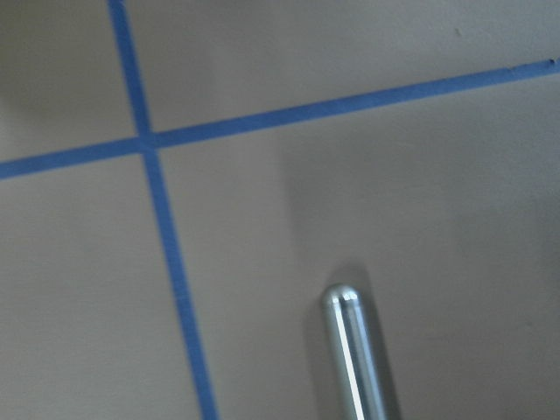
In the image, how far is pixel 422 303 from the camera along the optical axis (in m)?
0.264

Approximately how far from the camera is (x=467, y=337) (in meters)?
0.266

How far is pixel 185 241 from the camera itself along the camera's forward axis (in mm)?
256

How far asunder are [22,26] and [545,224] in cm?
36.2

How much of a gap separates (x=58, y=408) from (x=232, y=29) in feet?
0.852

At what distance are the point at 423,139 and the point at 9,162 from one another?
26.3 cm

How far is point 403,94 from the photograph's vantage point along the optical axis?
0.885ft

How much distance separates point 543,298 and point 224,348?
21.3 cm

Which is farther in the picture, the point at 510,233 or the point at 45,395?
the point at 510,233

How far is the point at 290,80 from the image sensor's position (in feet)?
0.867

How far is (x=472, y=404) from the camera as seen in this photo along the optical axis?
0.264 meters

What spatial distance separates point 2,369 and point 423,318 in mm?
263

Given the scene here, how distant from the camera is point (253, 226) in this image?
0.259 m

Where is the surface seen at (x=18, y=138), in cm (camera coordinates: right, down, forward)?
(-16.2, -4.6, 25.1)

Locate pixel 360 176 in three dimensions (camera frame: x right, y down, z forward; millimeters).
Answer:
(52, -24, 265)

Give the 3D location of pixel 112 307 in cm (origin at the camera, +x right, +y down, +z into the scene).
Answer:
(-10.4, 5.9, 25.1)

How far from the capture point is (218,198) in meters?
0.258

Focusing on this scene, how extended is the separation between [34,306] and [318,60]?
0.236 meters

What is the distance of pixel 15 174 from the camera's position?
0.819 ft
